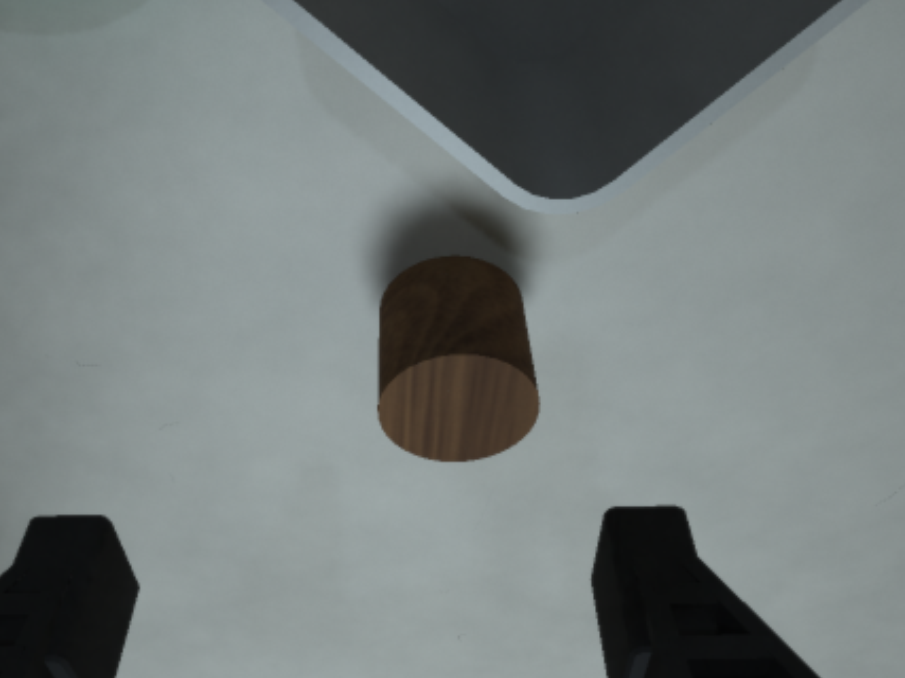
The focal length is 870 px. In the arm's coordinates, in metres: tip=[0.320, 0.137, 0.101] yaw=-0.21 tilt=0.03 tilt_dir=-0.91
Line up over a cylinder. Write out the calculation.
Cylinder: pixel (454, 361)
Going straight down, the gripper lands at: (376, 48)
Gap right in the picture ≈ 0.020 m
Gap up in the picture ≈ -0.073 m
Picture right, in the arm's axes = (cos(yaw), sin(yaw)) = (cos(-0.21), sin(-0.21)) = (0.978, -0.208)
Picture up, in the arm's axes = (-sin(yaw), cos(yaw)) = (0.208, 0.978)
Move = gap right × picture right + gap up × picture up = 0.020 × (0.978, -0.208) + (-0.073) × (0.208, 0.978) = (0.004, -0.076) m
New position = tip + move = (0.320, 0.137) + (0.004, -0.076) = (0.324, 0.061) m
Length of the move = √(0.004² + (-0.076)²) = 0.076 m
Lined up already (within 0.02 m)? 0.076 ≥ 0.02, so no
